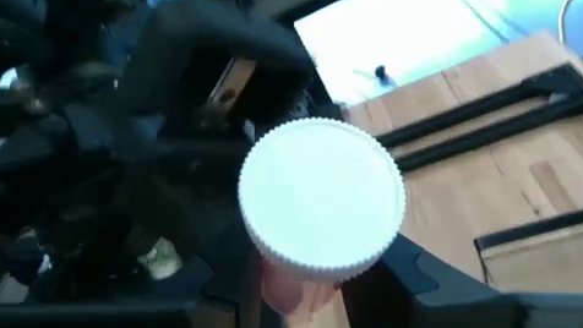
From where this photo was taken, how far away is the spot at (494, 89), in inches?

24 in

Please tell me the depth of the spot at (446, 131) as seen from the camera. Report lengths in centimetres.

61 cm

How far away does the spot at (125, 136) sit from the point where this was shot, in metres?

0.15 m

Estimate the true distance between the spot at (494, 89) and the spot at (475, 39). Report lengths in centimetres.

152 cm

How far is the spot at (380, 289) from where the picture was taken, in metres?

0.07 m

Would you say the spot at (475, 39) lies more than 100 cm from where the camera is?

Yes

